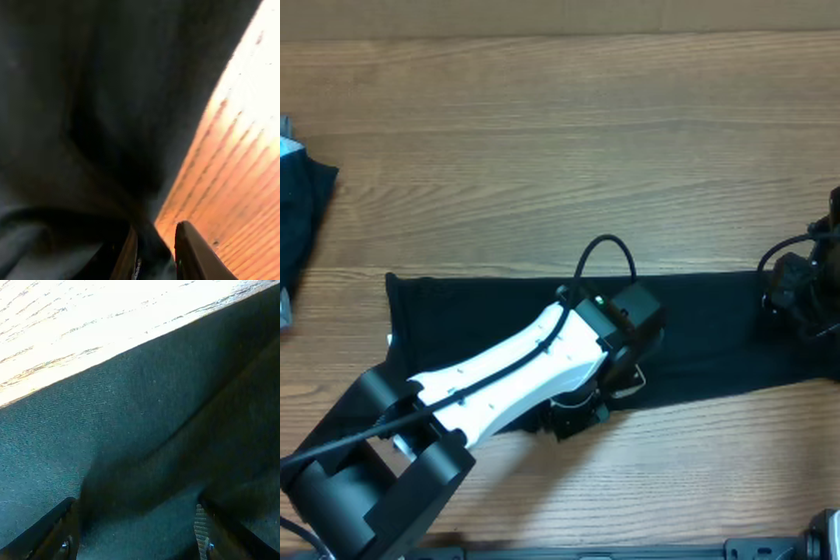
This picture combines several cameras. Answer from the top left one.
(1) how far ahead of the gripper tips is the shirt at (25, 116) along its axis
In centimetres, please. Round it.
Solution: 2 cm more.
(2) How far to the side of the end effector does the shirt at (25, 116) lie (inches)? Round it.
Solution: Probably 2 in to the left.
